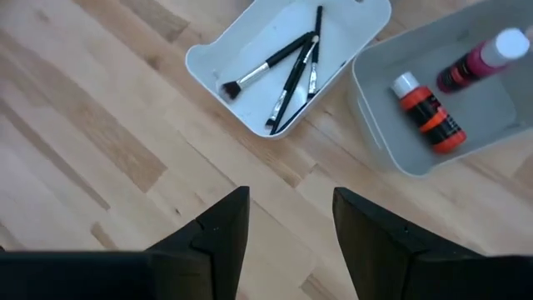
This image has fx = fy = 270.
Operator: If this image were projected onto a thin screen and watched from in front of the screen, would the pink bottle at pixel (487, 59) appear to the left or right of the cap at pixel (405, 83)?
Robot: Right.
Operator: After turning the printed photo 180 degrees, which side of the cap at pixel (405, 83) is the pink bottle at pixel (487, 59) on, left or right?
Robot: Left.
